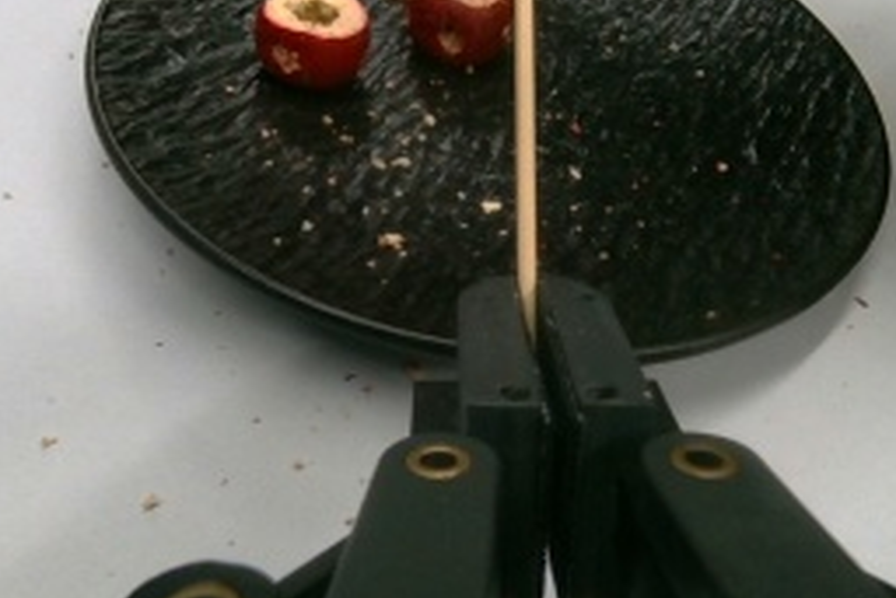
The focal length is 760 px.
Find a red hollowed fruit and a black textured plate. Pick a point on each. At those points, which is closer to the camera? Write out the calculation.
Red hollowed fruit: at (309, 26), depth: about 18.9 cm
Black textured plate: at (712, 134), depth: about 20.9 cm
Depths: 18.9 < 20.9
Closer to the camera: red hollowed fruit
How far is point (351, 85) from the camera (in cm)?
20.5
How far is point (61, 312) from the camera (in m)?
0.161
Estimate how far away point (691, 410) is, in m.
0.164
